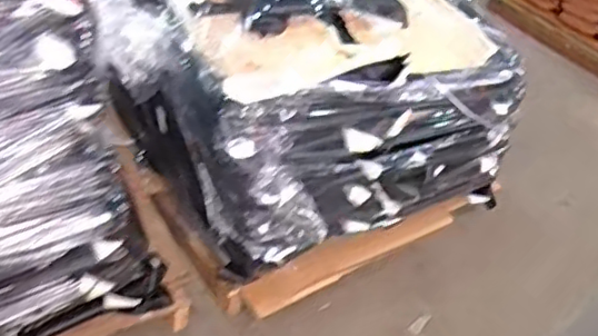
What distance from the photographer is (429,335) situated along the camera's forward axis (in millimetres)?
1836

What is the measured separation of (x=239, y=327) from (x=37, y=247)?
0.652 m

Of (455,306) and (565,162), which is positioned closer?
(455,306)

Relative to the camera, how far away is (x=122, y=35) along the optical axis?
1533 millimetres

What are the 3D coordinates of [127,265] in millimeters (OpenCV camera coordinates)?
(-366, 207, 1403)

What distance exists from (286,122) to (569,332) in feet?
3.467

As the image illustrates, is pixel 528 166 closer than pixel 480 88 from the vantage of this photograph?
No

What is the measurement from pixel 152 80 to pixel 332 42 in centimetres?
46.3

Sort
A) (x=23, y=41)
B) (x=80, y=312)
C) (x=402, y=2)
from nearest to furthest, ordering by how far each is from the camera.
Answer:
(x=23, y=41), (x=80, y=312), (x=402, y=2)

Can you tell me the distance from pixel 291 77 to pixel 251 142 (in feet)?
0.660

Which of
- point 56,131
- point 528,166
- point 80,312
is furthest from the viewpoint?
point 528,166

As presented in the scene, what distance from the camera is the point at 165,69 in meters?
1.627

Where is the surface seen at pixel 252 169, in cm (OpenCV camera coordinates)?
(-10.5, 0.3, 150.0)

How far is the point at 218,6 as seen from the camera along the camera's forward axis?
5.667 feet

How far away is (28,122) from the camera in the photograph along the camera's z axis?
114.9 centimetres

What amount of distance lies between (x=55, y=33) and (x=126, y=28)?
0.497 meters

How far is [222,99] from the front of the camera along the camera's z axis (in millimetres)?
1447

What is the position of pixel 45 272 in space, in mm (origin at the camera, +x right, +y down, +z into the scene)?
(-503, 205, 1300)

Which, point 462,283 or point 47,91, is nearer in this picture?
point 47,91

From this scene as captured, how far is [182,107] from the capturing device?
1654 millimetres

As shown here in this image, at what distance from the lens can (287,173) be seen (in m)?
1.535

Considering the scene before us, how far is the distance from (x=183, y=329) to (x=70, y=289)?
1.411 feet

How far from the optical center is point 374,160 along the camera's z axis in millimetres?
1671
